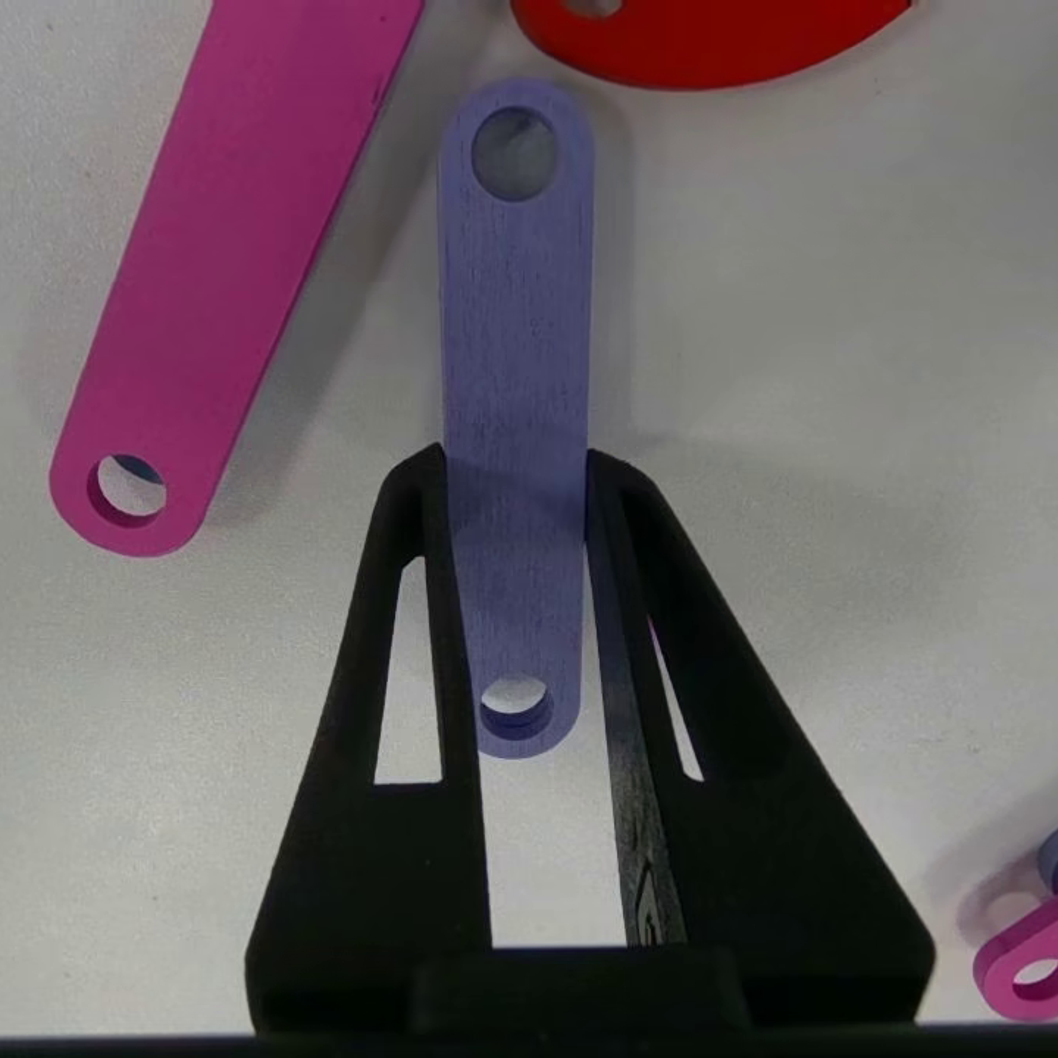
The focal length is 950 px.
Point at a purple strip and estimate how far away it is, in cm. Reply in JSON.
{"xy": [513, 369], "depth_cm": 11.1}
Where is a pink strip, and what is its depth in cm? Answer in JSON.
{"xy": [225, 278], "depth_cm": 11.1}
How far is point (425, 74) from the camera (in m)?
0.111
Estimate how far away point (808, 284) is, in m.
0.121
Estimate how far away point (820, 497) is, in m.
0.132
